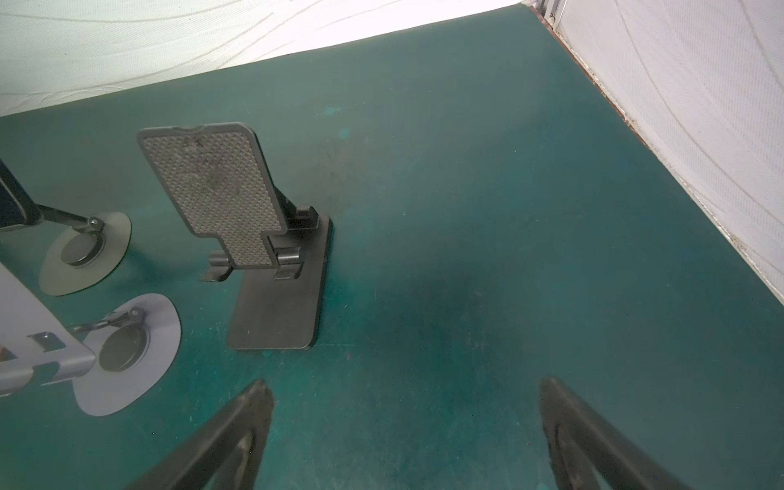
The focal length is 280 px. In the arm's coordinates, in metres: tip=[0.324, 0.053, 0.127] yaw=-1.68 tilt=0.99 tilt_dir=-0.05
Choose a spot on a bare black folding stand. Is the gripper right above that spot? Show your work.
Bare black folding stand: pixel (208, 164)
Spot straight below the gripper: (415, 400)
Offset right in the image ≈ -0.112 m
Offset up in the image ≈ 0.112 m
Image right, in the arm's axes = (cos(yaw), sin(yaw)) = (cos(-1.68), sin(-1.68)) = (-0.109, -0.994)
Image up, in the arm's axes = (-sin(yaw), cos(yaw)) = (0.994, -0.109)
Move = offset right × image right + offset up × image up = -0.112 × (-0.109, -0.994) + 0.112 × (0.994, -0.109) = (0.124, 0.099) m
Goal = tip + move = (0.324, 0.053) + (0.124, 0.099) = (0.448, 0.152) m
Distance to move = √(0.124² + 0.099²) = 0.159 m
Lined up (within 0.02 m)? 0.159 ≥ 0.02, so no
